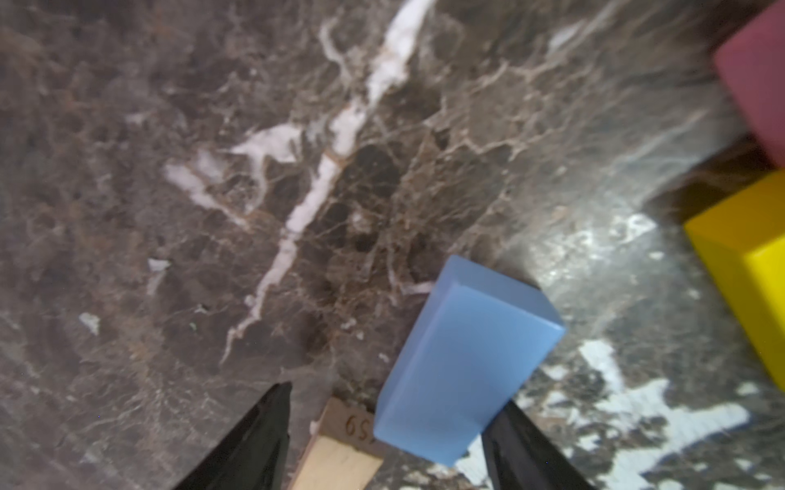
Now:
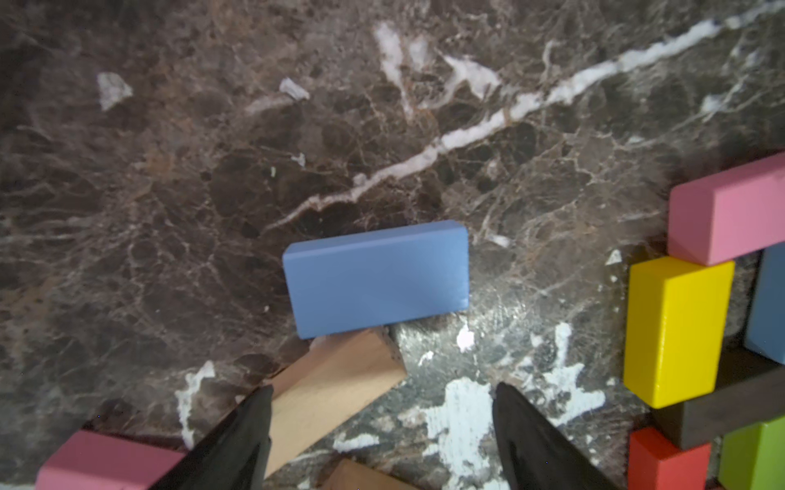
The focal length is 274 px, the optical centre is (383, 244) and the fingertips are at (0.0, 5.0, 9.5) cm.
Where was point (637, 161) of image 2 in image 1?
[592, 66]
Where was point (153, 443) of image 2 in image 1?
out of view
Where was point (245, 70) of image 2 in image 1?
[127, 269]
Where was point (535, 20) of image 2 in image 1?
[286, 22]
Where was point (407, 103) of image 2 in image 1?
[235, 216]
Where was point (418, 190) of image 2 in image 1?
[302, 284]
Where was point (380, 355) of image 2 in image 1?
[345, 450]
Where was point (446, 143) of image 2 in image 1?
[293, 227]
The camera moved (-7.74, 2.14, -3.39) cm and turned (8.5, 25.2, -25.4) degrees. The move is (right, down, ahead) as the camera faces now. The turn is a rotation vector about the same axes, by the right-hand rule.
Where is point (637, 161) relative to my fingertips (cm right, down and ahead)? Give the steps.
In image 1: (592, 66)
Lens distortion: small
Without the rotation = (592, 66) rotated by (-8.5, -25.2, 25.4) degrees = (470, 204)
Parallax in x = 470 - 637 = -167 px
Pixels from centre = 470 - 383 = 87 px
Depth = (focal length * move right - pixels from centre * move ahead) / parallax = (274 * (-7.74) - 87 * (-3.39)) / (-167) = (-2120.76 - (-294.93)) / (-167) = -1825.83 / (-167) = 10.9 cm
Right of the camera ≈ 10.1 cm
Down from the camera ≈ -3.1 cm
From the fingertips = (right, down, depth) - fingertips = (10.1, -3.1, 10.9) - (0.0, 5.0, 9.5) = (10.1, -8.1, 1.4) cm
Is that point where the fingertips would close? no
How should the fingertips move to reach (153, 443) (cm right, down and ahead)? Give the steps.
In image 1: out of view, so can't triangulate
Estimated depth ≈ 11.2 cm
Right of the camera ≈ -9.4 cm
Down from the camera ≈ 7.7 cm
From the fingertips = (right, down, depth) - fingertips = (-9.4, 7.7, 11.2) - (0.0, 5.0, 9.5) = (-9.4, 2.7, 1.7) cm
Is that point where the fingertips would close? no
